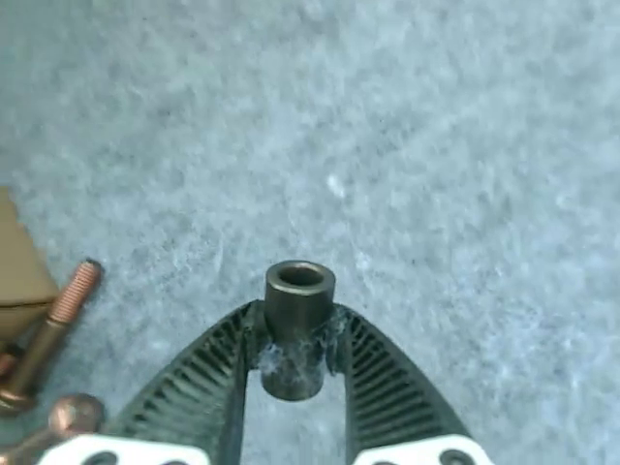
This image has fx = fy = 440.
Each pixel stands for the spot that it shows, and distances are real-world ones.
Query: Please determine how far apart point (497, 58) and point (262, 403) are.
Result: 6.0 in
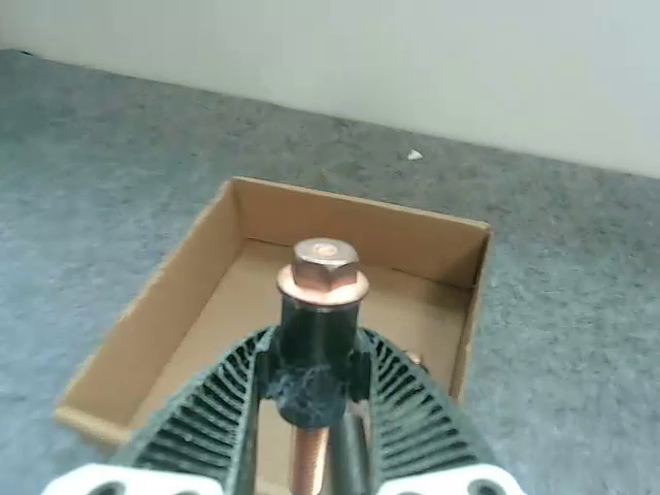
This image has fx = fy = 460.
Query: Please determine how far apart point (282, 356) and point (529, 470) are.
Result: 6.1 in
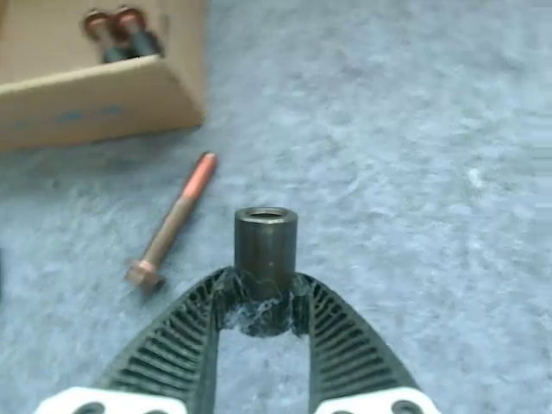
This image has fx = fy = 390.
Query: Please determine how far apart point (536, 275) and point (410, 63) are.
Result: 4.6 in
